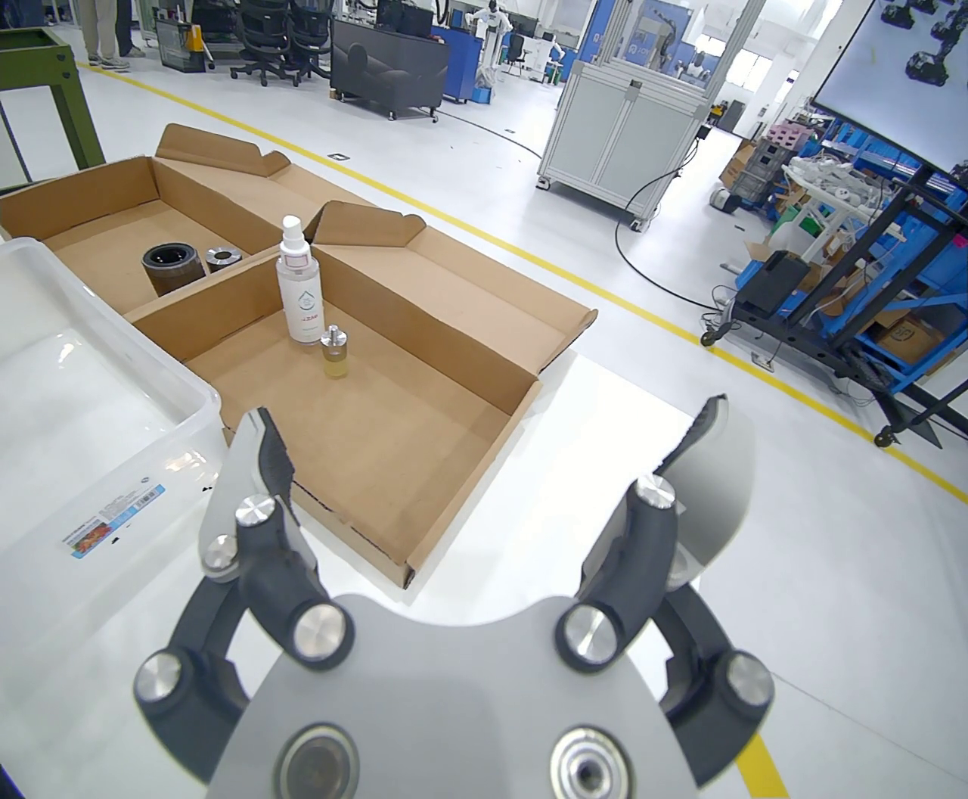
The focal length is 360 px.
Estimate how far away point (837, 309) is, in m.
1.82
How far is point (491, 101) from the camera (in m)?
4.83
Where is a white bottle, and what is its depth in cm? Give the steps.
Pixel: (297, 270)
Edges: (278, 282), (319, 277)
Apparent size = sqrt((319 - 278)^2 + (282 - 277)^2) = 41 px
Physical size: about 3.9 cm
Distance from the camera = focal length * physical size / apparent size = 360 * 3.9 / 41 = 34.2 cm
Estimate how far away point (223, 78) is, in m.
3.08
